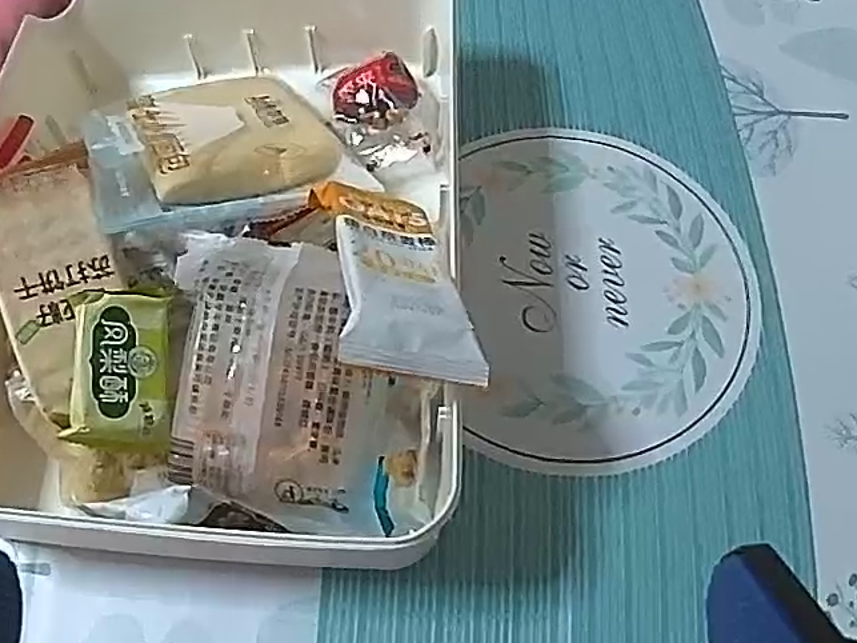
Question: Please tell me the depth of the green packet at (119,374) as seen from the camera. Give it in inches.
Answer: approximately 12.9 inches

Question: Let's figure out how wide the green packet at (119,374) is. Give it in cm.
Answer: approximately 4.2 centimeters

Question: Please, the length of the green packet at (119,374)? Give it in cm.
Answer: approximately 6.5 centimeters

